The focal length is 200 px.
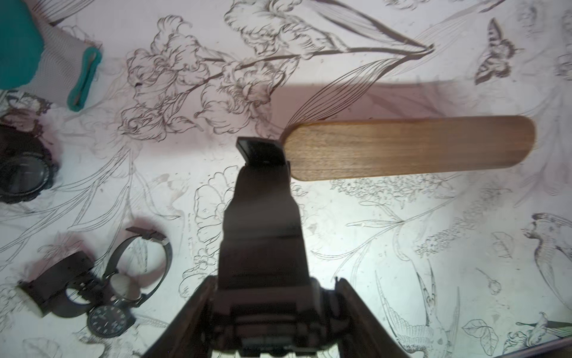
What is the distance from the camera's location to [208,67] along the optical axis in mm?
241

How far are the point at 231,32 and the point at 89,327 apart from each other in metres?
0.349

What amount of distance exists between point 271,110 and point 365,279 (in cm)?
24.4

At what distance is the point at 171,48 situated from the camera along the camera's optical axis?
0.235m

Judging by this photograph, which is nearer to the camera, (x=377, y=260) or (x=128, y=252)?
(x=128, y=252)

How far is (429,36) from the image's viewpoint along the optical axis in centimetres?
27.6

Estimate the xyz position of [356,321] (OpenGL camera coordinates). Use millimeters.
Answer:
(27, -47, -68)

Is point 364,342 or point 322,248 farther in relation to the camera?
point 322,248

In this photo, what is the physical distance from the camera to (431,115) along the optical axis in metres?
0.278

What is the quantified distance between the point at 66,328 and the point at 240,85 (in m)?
0.328

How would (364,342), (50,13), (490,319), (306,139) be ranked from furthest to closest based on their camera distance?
(490,319), (50,13), (306,139), (364,342)

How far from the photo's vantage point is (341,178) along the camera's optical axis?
181 mm

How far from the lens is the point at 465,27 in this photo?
0.282 m

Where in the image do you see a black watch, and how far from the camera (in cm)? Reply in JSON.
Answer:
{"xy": [108, 320], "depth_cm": 22.0}

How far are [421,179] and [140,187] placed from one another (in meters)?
0.362

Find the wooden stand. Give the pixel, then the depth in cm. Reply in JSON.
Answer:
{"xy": [408, 149], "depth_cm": 18.3}

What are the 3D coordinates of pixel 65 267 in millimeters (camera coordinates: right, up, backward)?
(-205, -84, -195)

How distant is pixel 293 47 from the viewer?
0.253 m

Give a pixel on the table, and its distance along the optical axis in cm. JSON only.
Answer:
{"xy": [402, 247], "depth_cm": 27.6}

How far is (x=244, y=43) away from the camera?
0.245 m
